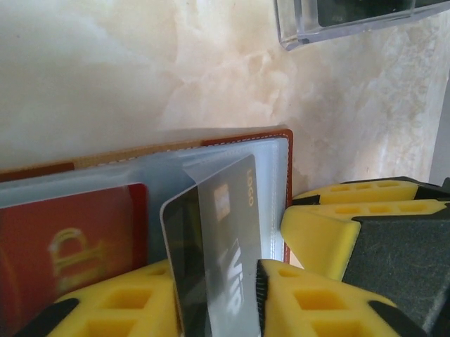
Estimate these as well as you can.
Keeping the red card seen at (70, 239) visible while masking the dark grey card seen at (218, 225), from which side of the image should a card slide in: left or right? right
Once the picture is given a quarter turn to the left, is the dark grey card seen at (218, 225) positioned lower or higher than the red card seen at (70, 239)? higher
